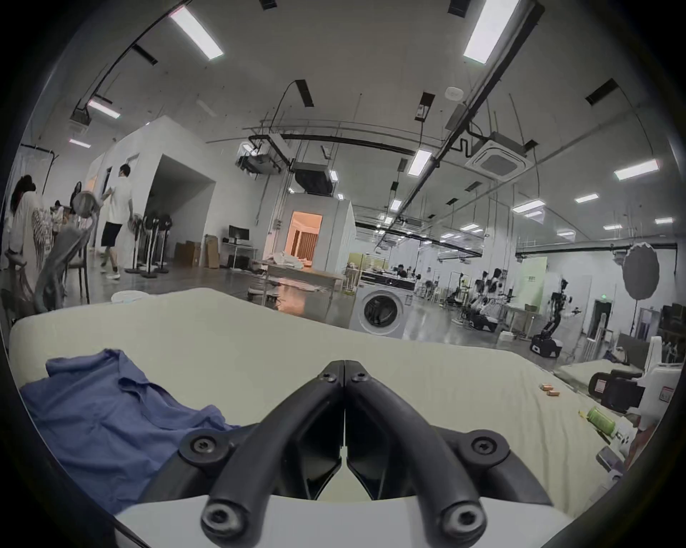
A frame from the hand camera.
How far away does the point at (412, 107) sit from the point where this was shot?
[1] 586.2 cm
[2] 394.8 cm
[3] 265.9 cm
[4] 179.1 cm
[2] 394.8 cm
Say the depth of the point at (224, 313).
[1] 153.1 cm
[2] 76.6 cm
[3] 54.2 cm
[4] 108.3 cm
[2] 76.6 cm
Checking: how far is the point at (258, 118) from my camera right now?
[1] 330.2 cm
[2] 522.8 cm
[2] 522.8 cm
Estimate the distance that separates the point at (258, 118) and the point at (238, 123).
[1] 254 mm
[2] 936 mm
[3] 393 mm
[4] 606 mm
[2] 936 mm
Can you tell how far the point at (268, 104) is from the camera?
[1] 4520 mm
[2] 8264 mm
[1] 4520 mm
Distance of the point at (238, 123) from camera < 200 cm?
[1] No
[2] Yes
[1] No
